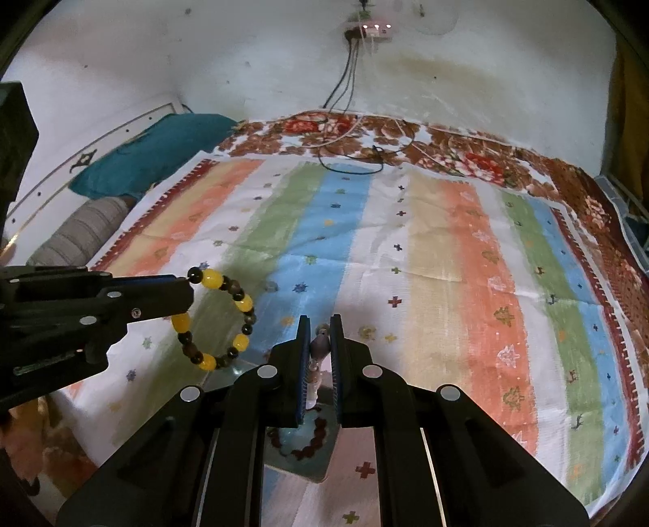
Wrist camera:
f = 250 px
I need to know which of point (437, 354) and the grey box at pixel (308, 458) is farther from the camera. Return JSON.
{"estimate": "point (437, 354)"}
From the camera's point of view, which is nearer: the teal pillow at pixel (154, 150) or point (294, 202)? Return JSON.
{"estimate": "point (294, 202)"}
Check which of point (147, 292) and point (282, 294) is farther from the camera. Return JSON.
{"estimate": "point (282, 294)"}
Which one is more in the foreground, point (304, 140) or point (491, 185)? Return JSON.
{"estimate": "point (491, 185)"}
